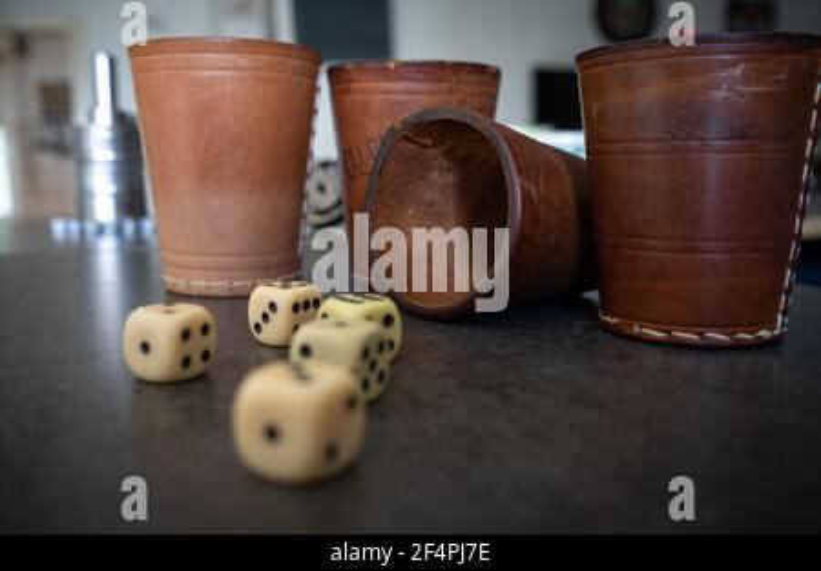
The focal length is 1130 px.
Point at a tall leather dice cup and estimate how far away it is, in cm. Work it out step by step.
Pixel: (225, 157)
Opposite edges: (223, 39), (230, 294)
Span in pixels = √((230 - 223)² + (294 - 39)²) = 255 px
Real span ≈ 9.9 cm
Distance = focal length · real span / span in pixels = 1130 · 9.9 / 255 = 43.9 cm
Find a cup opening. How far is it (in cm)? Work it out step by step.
Pixel: (444, 197)
Opposite edges: (442, 316), (444, 112)
Span in pixels = √((444 - 442)² + (316 - 112)²) = 204 px
Real span ≈ 7.7 cm
Distance = focal length · real span / span in pixels = 1130 · 7.7 / 204 = 42.7 cm
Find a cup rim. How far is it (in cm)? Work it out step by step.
Pixel: (509, 190)
Opposite edges: (451, 318), (455, 108)
Span in pixels = √((455 - 451)² + (318 - 108)²) = 210 px
Real span ≈ 6.9 cm
Distance = focal length · real span / span in pixels = 1130 · 6.9 / 210 = 37.1 cm
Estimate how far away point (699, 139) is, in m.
0.348
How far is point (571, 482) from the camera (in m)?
0.274
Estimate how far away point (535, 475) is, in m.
0.277
